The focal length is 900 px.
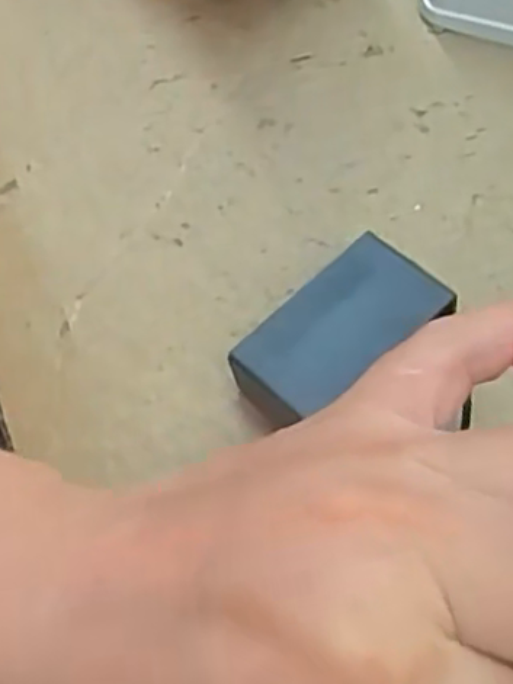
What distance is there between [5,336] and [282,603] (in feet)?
0.441

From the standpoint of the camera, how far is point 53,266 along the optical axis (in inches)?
9.34

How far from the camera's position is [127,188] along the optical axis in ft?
0.803

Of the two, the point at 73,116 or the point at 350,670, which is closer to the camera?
the point at 350,670

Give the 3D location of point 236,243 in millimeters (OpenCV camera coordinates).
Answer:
(-5, -27, 238)

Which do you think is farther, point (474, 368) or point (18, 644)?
point (474, 368)

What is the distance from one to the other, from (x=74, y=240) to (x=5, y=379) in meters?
0.042

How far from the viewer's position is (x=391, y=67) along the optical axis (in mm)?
257

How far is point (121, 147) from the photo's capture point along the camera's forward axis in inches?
9.81

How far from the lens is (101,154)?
24.8 cm

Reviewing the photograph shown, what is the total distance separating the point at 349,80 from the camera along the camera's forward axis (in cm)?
25.6

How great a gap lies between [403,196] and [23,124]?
0.109 m

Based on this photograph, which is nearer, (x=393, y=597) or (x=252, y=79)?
(x=393, y=597)

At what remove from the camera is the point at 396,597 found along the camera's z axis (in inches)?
4.71

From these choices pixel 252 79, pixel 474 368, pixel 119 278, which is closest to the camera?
pixel 474 368

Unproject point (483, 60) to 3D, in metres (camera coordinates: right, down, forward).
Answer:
(0.067, -0.083, 0.257)

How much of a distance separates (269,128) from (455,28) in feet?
0.213

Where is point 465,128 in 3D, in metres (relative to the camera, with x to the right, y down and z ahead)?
(0.059, -0.061, 0.249)

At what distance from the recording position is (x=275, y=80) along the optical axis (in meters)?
0.258

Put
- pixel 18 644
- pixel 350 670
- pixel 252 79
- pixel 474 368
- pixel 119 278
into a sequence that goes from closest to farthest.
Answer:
pixel 350 670 < pixel 18 644 < pixel 474 368 < pixel 119 278 < pixel 252 79

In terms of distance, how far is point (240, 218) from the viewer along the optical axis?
24.1 cm

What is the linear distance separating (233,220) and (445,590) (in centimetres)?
13.9
